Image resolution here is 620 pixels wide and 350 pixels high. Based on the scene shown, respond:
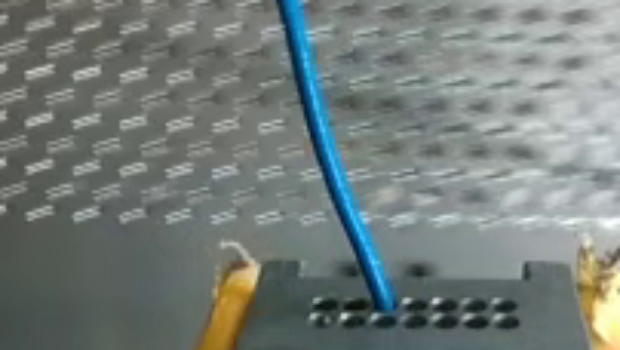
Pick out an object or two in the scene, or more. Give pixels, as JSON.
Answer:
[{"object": "blue cable", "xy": [311, 99]}, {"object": "grey connector", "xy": [409, 345]}]

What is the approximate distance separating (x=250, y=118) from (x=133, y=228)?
0.072m

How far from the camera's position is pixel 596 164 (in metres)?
0.408

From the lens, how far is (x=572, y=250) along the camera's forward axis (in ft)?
1.350

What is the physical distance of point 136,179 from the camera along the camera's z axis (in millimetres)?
419

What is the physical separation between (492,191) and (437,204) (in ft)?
0.085

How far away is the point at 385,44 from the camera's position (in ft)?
1.346

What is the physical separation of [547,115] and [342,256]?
0.370 feet

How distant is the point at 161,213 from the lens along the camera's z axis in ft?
1.376

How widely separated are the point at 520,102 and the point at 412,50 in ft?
0.175

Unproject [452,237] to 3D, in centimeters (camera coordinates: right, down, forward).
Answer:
(6.5, 2.8, 41.3)

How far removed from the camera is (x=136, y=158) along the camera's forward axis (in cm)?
41.9

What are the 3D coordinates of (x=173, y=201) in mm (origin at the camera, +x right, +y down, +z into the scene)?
(-60, 12, 419)

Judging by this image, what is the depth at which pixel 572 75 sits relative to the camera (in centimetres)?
40.7

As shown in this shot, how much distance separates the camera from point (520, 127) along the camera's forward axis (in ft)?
1.342
